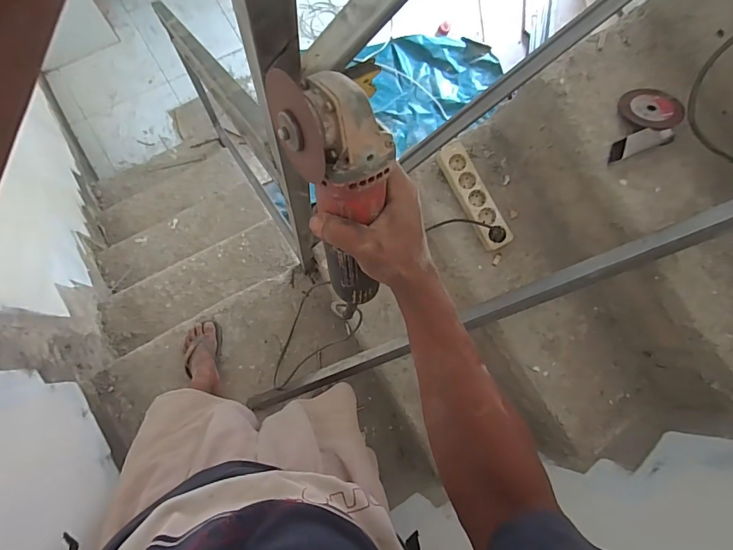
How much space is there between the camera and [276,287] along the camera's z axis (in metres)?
1.39

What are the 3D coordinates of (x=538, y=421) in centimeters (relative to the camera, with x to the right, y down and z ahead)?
(40.1, 34.1, 99.1)

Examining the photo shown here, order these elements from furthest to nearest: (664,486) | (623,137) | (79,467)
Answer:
(79,467) > (623,137) > (664,486)

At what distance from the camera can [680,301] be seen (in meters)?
0.76

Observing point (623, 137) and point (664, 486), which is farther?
point (623, 137)

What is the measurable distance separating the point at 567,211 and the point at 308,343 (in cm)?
85.3

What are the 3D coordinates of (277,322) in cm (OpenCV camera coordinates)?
(-28.8, 15.2, 137.4)

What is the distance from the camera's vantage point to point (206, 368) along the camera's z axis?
122.5cm

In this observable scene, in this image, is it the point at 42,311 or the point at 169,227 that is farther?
the point at 169,227

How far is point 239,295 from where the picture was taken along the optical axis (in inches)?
53.72

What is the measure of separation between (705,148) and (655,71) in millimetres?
176

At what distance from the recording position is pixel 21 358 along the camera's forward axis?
1.03 metres

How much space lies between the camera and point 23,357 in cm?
103.6

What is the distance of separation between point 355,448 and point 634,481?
52.5cm

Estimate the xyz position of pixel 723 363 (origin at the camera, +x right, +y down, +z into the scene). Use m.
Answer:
(0.635, 0.157, 0.756)

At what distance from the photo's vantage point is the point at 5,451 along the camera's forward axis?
0.79 m

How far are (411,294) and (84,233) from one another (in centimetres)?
193.6

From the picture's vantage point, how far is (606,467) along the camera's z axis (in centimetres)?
84.7

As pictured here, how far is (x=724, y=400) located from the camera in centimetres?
76.9

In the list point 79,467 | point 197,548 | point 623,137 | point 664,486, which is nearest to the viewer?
point 197,548

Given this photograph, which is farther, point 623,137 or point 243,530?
point 623,137

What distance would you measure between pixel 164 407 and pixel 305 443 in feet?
1.28

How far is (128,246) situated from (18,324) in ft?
2.78
